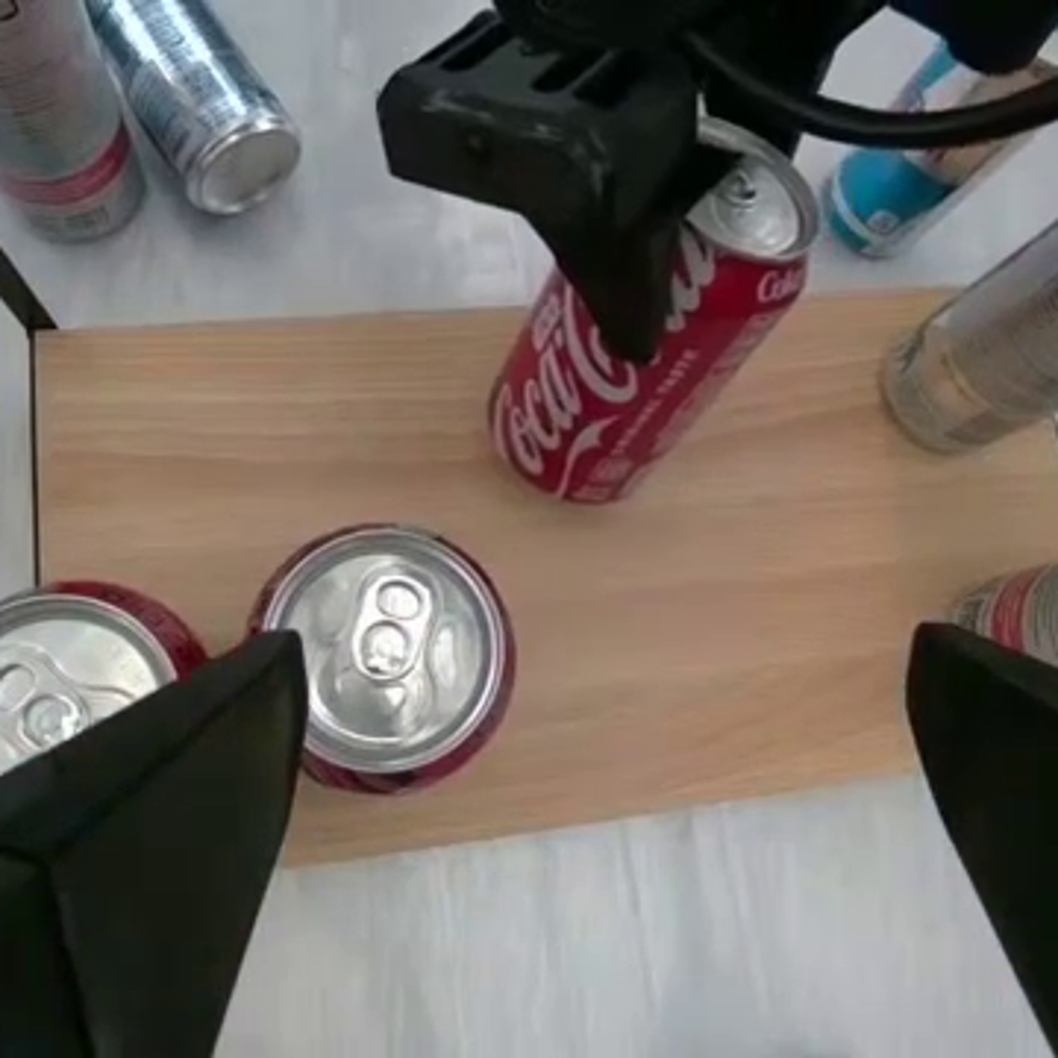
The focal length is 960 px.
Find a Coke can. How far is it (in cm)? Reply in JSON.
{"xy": [589, 412], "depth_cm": 28.5}
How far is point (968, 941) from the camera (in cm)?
38.9
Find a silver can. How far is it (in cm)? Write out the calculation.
Position in the image: (204, 104)
Edge pixels: (143, 121), (245, 58)
Apparent size = √((245 − 143)² + (121 − 58)²) = 120 px
True size ≈ 4.7 cm
Distance from the camera = focal length × true size / apparent size = 960 × 4.7 / 120 = 37.6 cm
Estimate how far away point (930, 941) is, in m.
0.386
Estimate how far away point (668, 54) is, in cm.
17.6
